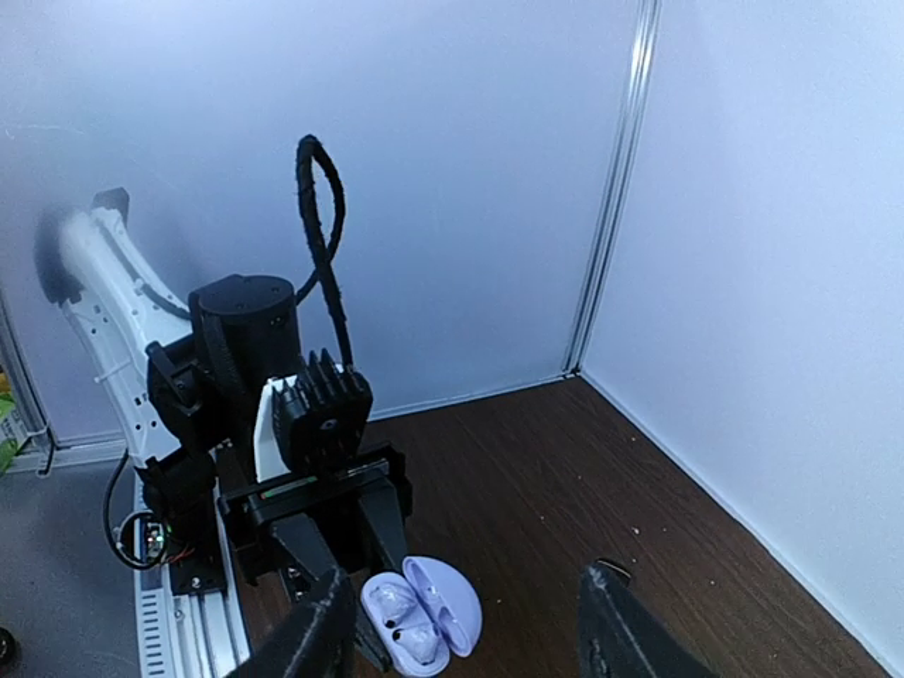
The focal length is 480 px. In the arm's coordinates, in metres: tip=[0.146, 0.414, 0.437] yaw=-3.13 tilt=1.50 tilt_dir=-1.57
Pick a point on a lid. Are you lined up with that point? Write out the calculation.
Lid: at (447, 593)
Spot straight below the gripper: below the picture
Offset right in the picture ≈ 0.002 m
Offset up in the picture ≈ 0.045 m
Picture right, in the arm's axes = (cos(yaw), sin(yaw)) = (cos(-3.13), sin(-3.13)) = (-1.000, -0.012)
Picture up, in the arm's axes = (-sin(yaw), cos(yaw)) = (0.012, -1.000)
Move = offset right × picture right + offset up × picture up = 0.002 × (-1.000, -0.012) + 0.045 × (0.012, -1.000) = (-0.001, -0.045) m
New position = tip + move = (0.146, 0.414) + (-0.001, -0.045) = (0.145, 0.369) m
Length of the move = √((-0.001)² + (-0.045)²) = 0.045 m
Lined up (within 0.02 m)? 0.045 ≥ 0.02, so no
